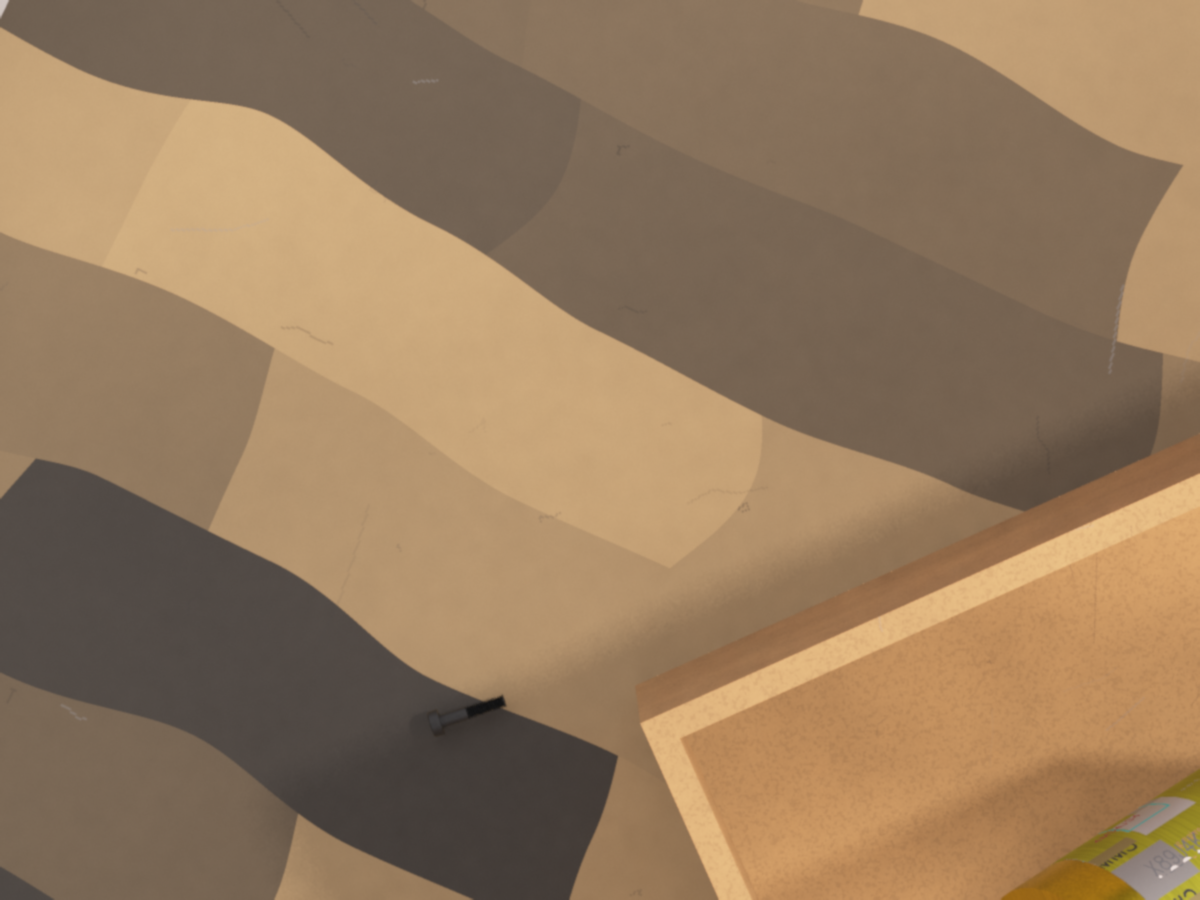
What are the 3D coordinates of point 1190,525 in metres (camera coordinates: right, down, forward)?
(0.168, 0.022, 0.908)

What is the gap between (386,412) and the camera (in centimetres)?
91.1

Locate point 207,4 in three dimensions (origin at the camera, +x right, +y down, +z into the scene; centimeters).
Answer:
(-11.2, -12.7, 91.0)

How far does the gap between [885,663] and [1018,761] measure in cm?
4.7

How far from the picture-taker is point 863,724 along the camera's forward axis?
908 mm

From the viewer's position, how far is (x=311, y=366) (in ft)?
2.989

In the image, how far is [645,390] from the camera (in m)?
0.911

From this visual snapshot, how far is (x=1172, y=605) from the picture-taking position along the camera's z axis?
908 mm

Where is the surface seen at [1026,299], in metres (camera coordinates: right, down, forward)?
(0.122, -0.043, 0.911)

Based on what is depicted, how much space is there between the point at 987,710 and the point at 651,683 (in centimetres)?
9.8

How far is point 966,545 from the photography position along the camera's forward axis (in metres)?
0.885

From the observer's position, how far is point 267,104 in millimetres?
911

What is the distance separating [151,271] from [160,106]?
47 mm

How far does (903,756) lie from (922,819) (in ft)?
0.062

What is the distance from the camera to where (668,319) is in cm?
91.1

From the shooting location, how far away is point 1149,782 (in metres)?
0.908

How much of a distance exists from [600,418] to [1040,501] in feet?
0.421

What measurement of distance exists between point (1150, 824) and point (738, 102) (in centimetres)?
24.3
